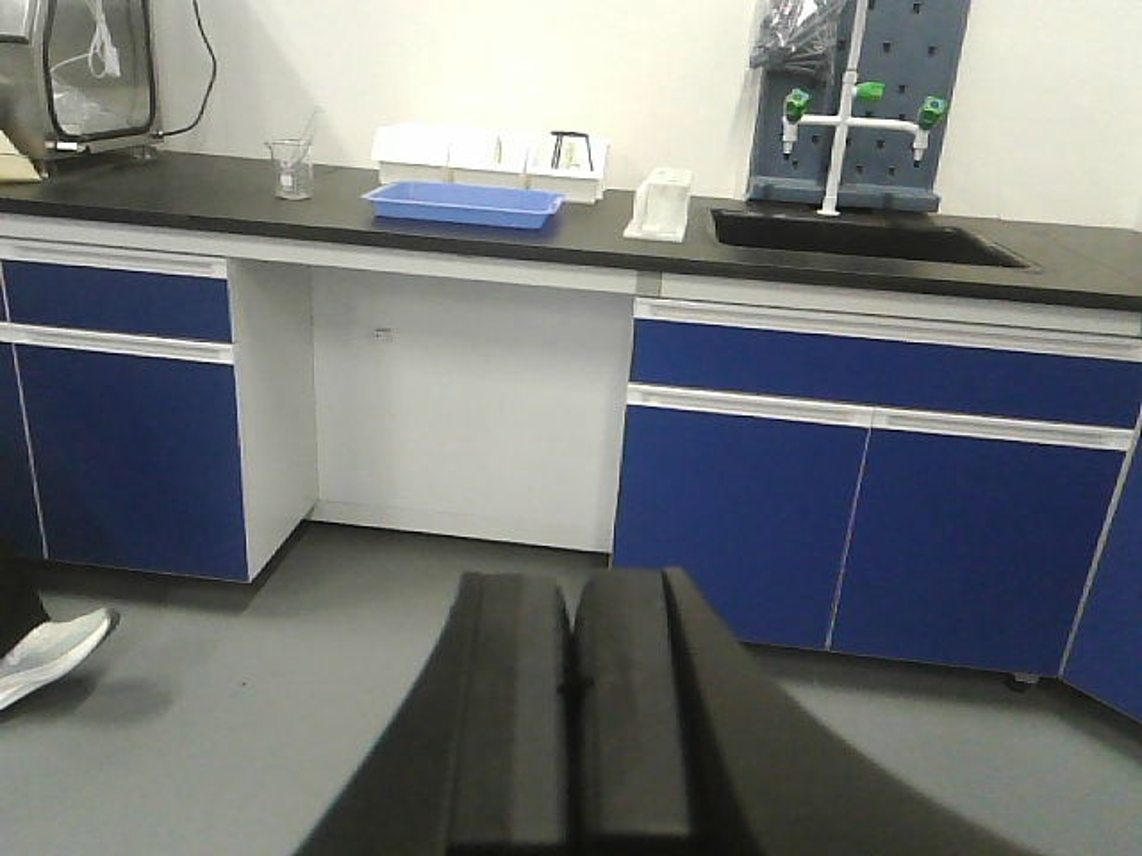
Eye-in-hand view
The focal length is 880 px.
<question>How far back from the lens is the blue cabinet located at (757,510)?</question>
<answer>1495 millimetres</answer>
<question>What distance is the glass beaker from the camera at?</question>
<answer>1562 millimetres</answer>
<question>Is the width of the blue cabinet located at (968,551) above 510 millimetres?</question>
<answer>nope</answer>
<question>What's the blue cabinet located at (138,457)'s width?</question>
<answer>385 millimetres</answer>
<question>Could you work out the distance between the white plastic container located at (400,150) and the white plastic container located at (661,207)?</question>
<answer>702 millimetres</answer>
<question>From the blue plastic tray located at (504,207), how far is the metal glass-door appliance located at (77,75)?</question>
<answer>870 millimetres</answer>
